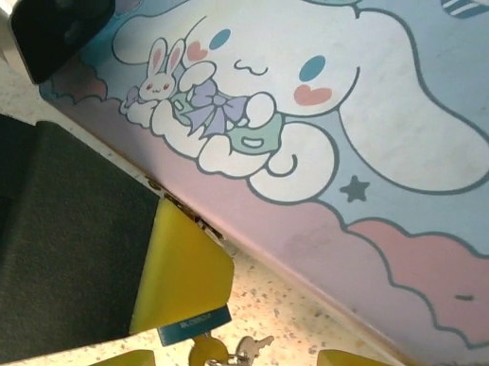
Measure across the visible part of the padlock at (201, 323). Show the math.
Actual span ≈ 2.4 cm
Endpoints: (159, 338), (230, 314)
Apparent span = √((230 - 159)² + (338 - 314)²) = 75 px
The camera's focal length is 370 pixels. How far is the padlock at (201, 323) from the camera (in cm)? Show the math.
Depth = focal length · actual span / apparent span = 370 · 2.4 / 75 = 11.8 cm
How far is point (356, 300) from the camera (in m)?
0.075
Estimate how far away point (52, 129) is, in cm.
8.8
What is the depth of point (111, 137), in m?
0.117
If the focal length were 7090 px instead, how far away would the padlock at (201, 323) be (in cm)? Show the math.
Depth = focal length · actual span / apparent span = 7090 · 2.4 / 75 = 226.9 cm
